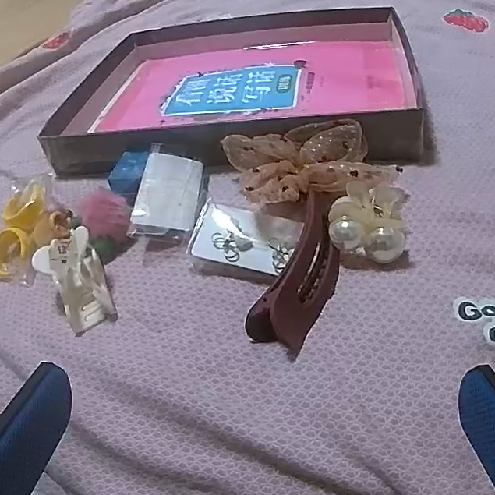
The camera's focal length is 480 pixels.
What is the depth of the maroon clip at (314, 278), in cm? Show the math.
Actual span ≈ 3.0 cm
Edges: (285, 263), (335, 289)
Span in pixels = √((335 − 285)² + (289 − 263)²) = 56 px
Depth = focal length × actual span ÷ span in pixels = 480 × 3.0 ÷ 56 = 25.7 cm
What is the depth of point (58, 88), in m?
0.50
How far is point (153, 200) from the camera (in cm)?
30.0
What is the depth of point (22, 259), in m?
0.31
